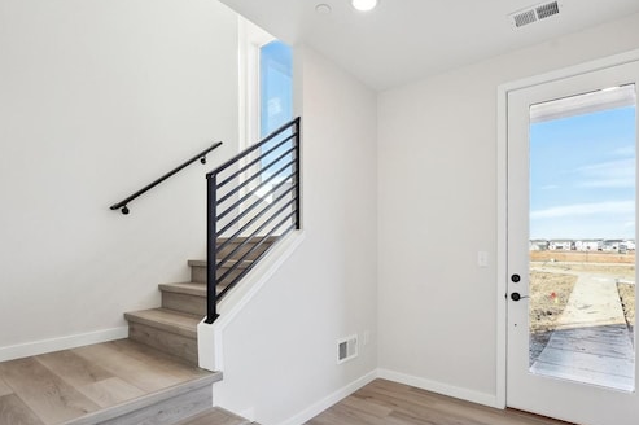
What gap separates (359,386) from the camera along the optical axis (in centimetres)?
303

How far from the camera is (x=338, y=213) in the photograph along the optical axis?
9.70 feet

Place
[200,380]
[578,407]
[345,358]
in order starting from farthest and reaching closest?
[345,358], [578,407], [200,380]

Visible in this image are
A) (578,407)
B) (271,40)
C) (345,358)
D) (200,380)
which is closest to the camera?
(200,380)

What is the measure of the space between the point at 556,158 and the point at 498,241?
716 millimetres

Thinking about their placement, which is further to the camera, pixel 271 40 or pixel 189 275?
pixel 271 40

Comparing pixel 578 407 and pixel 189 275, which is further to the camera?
pixel 189 275

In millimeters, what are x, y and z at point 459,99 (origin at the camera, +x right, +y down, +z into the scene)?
(1186, -946, 2914)

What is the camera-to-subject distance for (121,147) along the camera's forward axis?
2.92 meters

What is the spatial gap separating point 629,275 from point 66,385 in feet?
11.0

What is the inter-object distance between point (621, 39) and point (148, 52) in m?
3.53

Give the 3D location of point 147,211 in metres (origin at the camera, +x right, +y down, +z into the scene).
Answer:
(-1.42, 0.00, 3.05)

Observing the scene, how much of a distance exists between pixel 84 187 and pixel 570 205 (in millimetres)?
3478

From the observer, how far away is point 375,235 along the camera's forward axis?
3354 millimetres

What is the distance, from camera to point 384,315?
328cm

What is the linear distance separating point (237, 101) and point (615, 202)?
11.1ft

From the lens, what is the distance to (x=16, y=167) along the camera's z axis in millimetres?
2445

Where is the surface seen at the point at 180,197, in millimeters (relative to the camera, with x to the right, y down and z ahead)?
(-1231, -125, 3286)

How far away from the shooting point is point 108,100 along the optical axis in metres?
2.87

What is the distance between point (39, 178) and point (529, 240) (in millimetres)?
3461

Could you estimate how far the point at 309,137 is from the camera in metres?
2.74

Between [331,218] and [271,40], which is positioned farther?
[271,40]

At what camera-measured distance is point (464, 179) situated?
2844 mm
